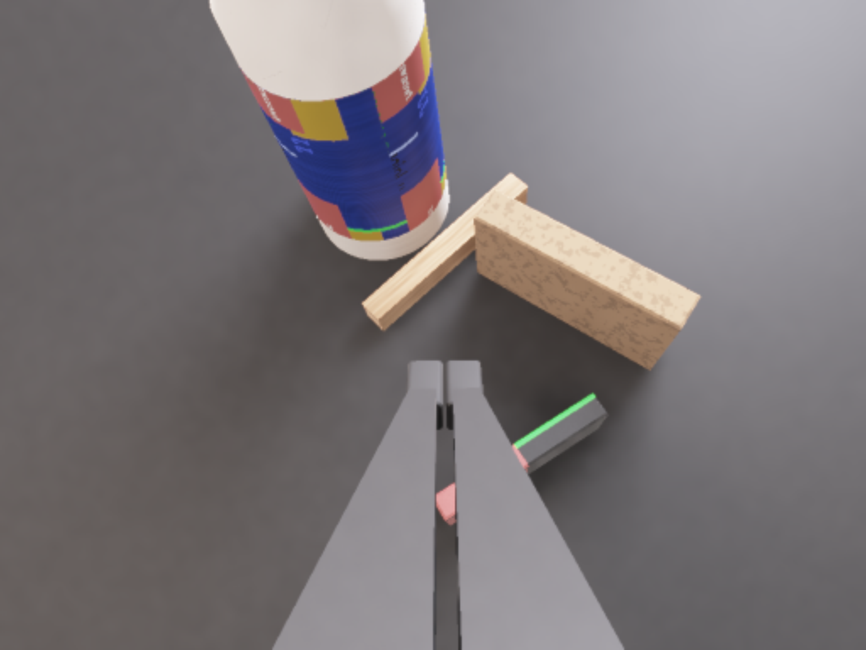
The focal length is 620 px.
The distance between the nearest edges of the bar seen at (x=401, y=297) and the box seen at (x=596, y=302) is 0.2 inches.
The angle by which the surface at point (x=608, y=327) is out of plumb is 0 deg.
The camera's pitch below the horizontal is 68 deg.
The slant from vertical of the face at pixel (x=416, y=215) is 0 deg.
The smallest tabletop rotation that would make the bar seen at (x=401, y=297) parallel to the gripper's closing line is 43 deg.
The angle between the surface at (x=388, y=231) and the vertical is 0 deg.
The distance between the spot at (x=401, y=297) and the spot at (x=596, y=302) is 2.7 inches.
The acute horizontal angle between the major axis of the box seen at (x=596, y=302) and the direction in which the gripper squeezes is 35 deg.
